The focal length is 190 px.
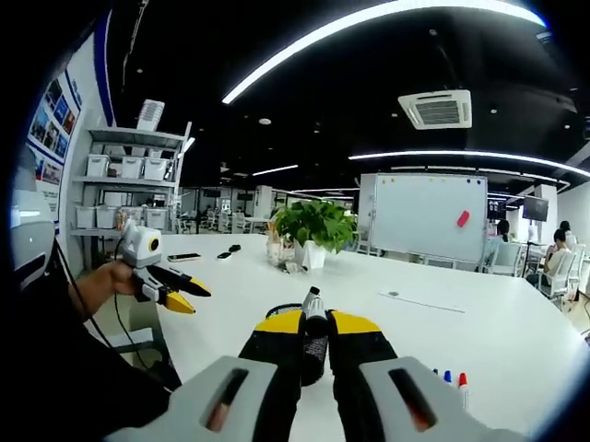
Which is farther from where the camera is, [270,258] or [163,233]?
[163,233]

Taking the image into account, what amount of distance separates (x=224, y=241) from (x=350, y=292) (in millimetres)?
1060

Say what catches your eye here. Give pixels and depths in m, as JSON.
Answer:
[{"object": "whiteboard marker", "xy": [314, 333], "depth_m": 0.099}]

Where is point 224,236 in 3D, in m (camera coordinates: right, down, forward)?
(-0.744, 0.102, 1.588)

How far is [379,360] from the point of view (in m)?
0.056

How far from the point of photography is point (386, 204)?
1.414m

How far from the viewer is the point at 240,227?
19.479 ft

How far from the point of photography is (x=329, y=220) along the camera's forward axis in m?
0.769

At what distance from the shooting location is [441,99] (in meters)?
1.528

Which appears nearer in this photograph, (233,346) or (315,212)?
(233,346)

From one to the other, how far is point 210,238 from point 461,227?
6.167 ft

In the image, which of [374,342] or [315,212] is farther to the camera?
[315,212]

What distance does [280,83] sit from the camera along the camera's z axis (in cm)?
215.0

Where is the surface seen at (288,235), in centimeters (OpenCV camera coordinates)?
(-9.7, 4.9, 87.9)

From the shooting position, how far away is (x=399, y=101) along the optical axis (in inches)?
72.28

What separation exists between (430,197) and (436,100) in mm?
1494

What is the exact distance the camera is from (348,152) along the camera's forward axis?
4.250 m

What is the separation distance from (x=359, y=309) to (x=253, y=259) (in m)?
0.618
